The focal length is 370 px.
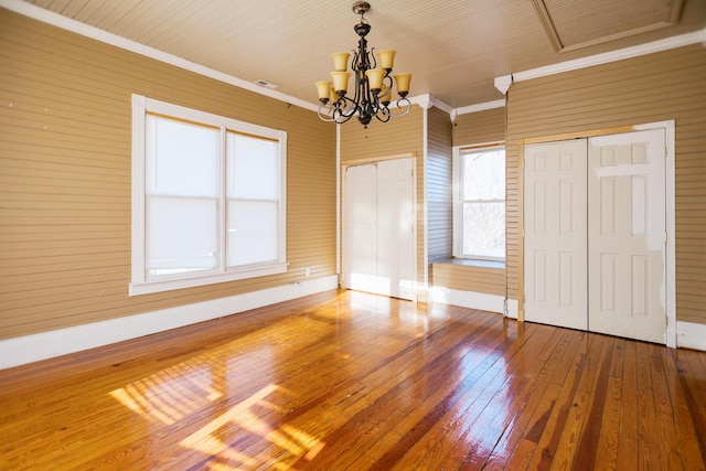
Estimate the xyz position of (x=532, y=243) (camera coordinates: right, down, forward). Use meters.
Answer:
(2.28, 0.10, 4.74)

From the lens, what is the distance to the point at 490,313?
5.11m

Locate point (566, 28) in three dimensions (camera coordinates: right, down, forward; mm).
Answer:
(2104, -2044, 3676)

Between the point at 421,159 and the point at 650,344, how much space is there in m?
3.59

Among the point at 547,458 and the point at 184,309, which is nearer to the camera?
the point at 547,458

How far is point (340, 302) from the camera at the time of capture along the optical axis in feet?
18.8

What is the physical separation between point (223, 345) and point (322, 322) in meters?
1.27

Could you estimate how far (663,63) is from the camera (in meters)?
3.91

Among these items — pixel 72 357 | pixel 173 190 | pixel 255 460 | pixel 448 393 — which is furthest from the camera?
pixel 173 190

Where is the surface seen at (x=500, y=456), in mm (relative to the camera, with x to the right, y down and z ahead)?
(835, 1252, 2115)

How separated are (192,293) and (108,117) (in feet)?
7.00

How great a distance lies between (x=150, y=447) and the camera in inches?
85.8

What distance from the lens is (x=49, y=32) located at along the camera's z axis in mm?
3430

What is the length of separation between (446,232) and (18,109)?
5.47 meters

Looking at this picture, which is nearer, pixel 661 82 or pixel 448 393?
pixel 448 393

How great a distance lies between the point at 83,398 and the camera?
8.96 feet

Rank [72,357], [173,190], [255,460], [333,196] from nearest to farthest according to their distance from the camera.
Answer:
[255,460] → [72,357] → [173,190] → [333,196]

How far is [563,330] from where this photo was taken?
4422 mm

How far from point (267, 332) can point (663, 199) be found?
4.50 m

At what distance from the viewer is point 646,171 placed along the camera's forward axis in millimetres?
3971

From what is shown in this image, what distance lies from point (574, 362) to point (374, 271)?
3356 mm

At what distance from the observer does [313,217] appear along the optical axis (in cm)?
627

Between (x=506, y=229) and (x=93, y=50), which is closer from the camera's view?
(x=93, y=50)
